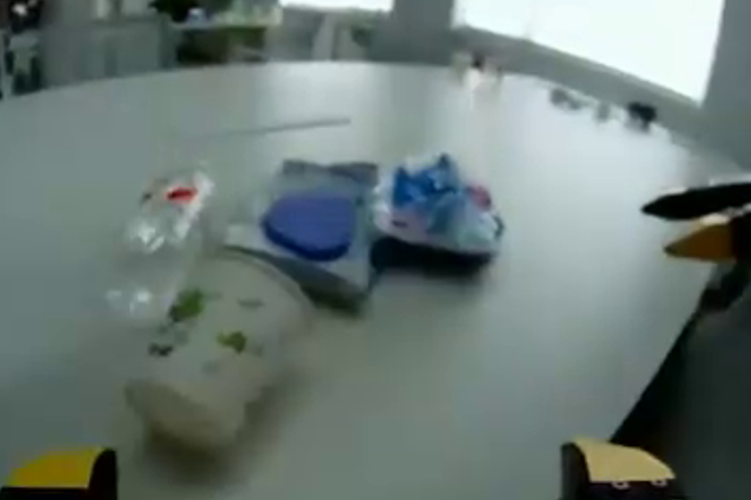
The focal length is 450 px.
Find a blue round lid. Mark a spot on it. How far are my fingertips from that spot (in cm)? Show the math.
Where the fingertips would meet: at (318, 435), depth ≈ 12.4 cm
Blue round lid: at (309, 224), depth ≈ 37.6 cm
Forward = object depth - fingertip depth = 37.6 - 12.4 = 25.2 cm
Right of the fingertips ≈ -1.2 cm
Down from the fingertips ≈ -8.1 cm
Distance = sqrt(forward^2 + right^2 + down^2) = sqrt(25.2^2 + (-1.2)^2 + (-8.1)^2) = 26.5 cm
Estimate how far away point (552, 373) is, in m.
0.27
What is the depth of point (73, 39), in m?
1.12
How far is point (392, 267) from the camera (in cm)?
35.6
